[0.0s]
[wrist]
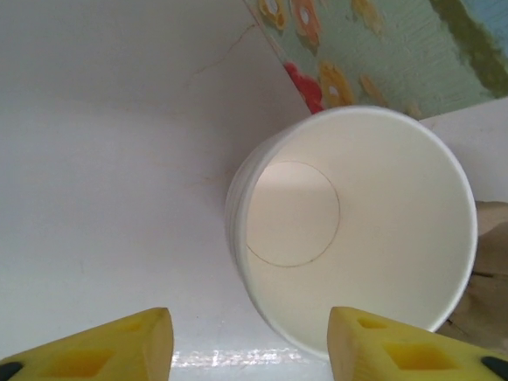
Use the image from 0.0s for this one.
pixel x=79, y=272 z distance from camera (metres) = 0.220
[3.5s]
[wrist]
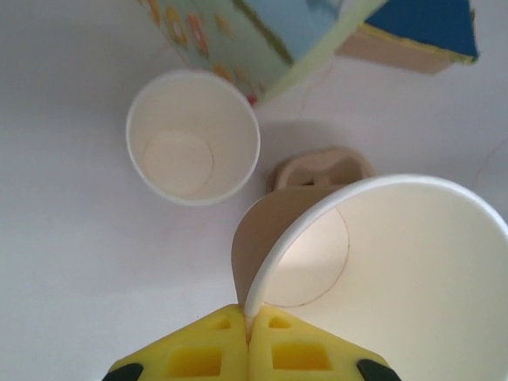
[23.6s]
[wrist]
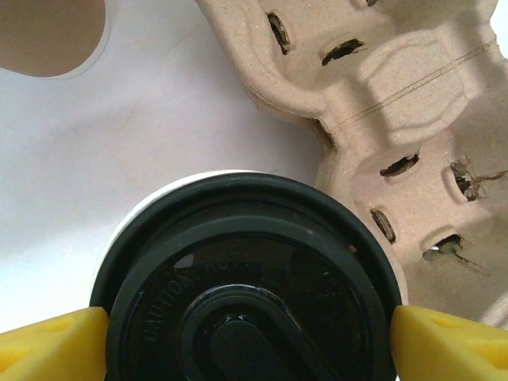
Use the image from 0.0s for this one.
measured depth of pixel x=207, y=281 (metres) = 0.238
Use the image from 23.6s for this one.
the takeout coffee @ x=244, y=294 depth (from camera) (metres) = 0.082
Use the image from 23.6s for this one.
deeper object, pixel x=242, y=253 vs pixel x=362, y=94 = pixel x=362, y=94
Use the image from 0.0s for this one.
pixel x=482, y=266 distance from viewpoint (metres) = 0.238
